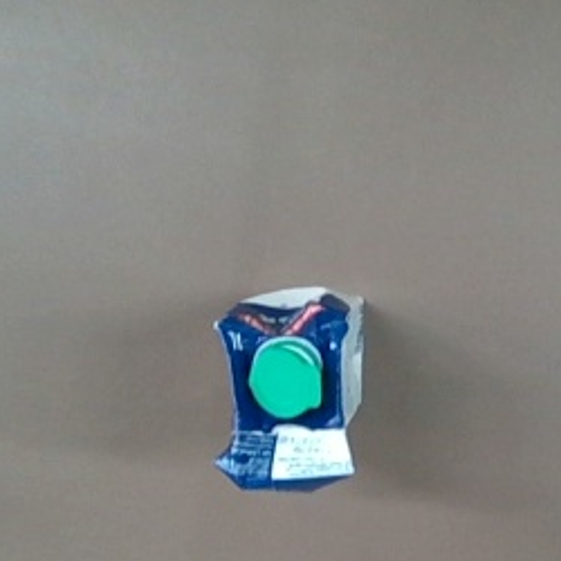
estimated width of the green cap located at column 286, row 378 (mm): 32
